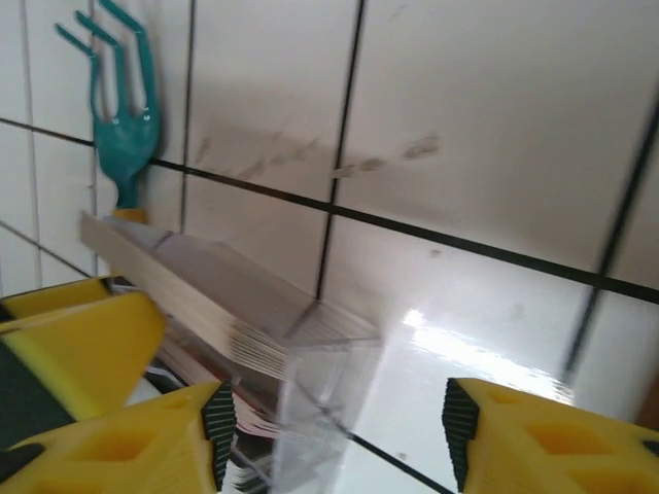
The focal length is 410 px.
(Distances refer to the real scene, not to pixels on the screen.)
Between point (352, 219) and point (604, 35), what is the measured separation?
0.327 ft

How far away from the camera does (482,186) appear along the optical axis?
138 mm

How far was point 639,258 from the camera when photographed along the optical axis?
0.380ft

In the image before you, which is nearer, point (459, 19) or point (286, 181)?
point (459, 19)

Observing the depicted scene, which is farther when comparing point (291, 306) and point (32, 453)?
point (291, 306)

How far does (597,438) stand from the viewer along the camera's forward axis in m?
0.06

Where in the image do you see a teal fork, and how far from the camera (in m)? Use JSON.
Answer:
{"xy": [123, 104], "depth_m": 0.238}

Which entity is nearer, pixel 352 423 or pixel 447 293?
pixel 447 293

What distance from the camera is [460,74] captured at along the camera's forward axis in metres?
0.14

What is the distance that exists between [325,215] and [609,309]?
10.7 cm

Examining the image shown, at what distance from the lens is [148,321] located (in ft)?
0.42

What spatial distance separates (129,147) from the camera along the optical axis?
0.24 meters

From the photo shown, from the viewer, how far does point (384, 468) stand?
17.8cm

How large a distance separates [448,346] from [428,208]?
0.172 ft

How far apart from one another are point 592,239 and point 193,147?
0.617ft

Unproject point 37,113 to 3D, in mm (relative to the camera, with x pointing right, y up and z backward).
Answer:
(-230, 109, -317)

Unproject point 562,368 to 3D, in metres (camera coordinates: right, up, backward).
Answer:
(0.076, -0.038, -0.132)

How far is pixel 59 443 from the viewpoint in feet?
0.21
